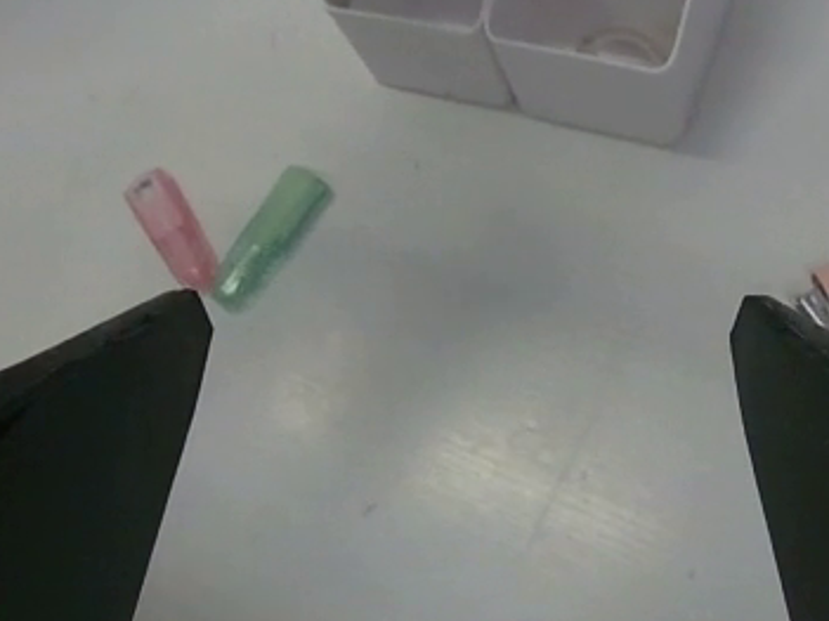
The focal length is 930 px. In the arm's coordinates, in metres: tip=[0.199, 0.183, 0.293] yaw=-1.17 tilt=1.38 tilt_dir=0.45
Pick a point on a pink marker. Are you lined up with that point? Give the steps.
Pink marker: at (161, 208)
Spot straight below the gripper: (670, 559)
Gap right in the image ≈ -0.263 m
Gap up in the image ≈ 0.189 m
Image right, in the arm's axes = (cos(yaw), sin(yaw)) = (cos(-1.17), sin(-1.17)) = (0.390, -0.921)
Image up, in the arm's axes = (-sin(yaw), cos(yaw)) = (0.921, 0.390)
Move = gap right * image right + gap up * image up = -0.263 * (0.390, -0.921) + 0.189 * (0.921, 0.390) = (0.071, 0.316) m
New position = tip + move = (0.199, 0.183) + (0.071, 0.316) = (0.270, 0.499) m
Length of the move = sqrt(0.071^2 + 0.316^2) = 0.324 m
Lined up (within 0.02 m)? 0.324 >= 0.02, so no
